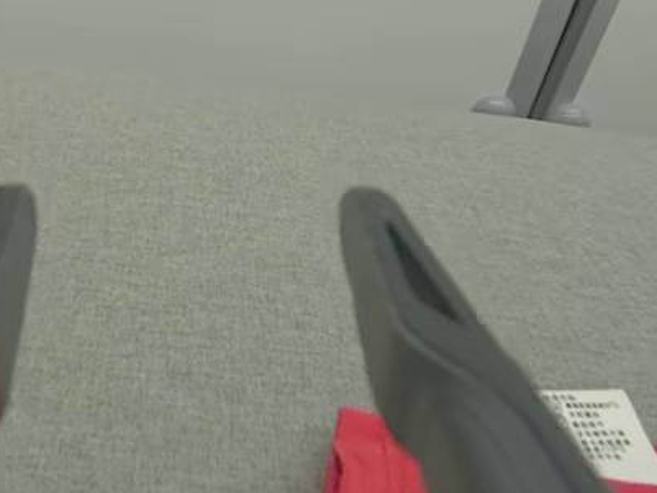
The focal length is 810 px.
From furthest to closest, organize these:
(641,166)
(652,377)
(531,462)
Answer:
(641,166)
(652,377)
(531,462)

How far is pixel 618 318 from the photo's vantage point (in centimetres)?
30.4

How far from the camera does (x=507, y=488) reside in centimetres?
7.1

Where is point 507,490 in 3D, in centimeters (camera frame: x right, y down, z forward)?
(1.4, 2.0, 7.1)

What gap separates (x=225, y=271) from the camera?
0.280 m

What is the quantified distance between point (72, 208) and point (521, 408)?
24.2 cm

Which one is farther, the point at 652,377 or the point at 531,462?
the point at 652,377

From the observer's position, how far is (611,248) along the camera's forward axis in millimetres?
343

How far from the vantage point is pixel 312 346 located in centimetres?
25.9

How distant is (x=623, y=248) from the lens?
13.57 inches

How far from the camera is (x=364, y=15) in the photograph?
0.694 metres

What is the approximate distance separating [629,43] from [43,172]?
1.945ft

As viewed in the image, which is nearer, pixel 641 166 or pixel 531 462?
pixel 531 462

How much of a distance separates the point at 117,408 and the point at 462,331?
6.36 inches

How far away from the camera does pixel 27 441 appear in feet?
0.686

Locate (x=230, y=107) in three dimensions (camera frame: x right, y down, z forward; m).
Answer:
(-0.048, -0.068, 0.386)

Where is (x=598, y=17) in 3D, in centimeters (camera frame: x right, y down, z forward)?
(23.4, -20.1, 71.7)

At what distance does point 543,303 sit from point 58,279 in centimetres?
17.0

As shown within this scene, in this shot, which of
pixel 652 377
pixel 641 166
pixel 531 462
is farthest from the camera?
pixel 641 166

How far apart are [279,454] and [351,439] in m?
0.025

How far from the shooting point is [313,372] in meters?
0.252
